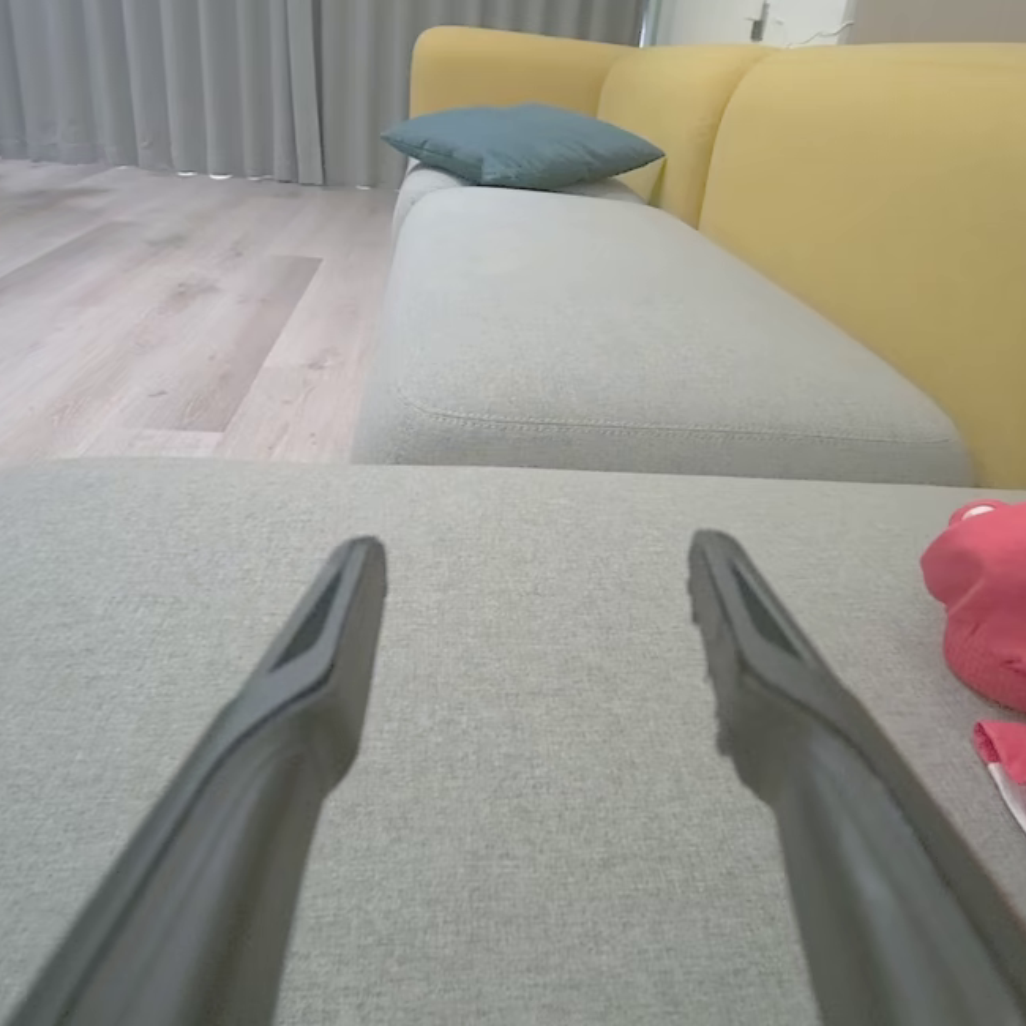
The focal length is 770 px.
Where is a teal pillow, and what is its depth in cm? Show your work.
Pixel: (527, 147)
Endpoints: (392, 146), (654, 146)
Apparent size = 654 − 392 = 262 px
Real size ≈ 60.2 cm
Depth = focal length × real size ÷ apparent size = 770 × 60.2 ÷ 262 = 176.9 cm
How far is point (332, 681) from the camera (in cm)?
8.1
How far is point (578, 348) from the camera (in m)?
0.710
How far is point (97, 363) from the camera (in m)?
1.463
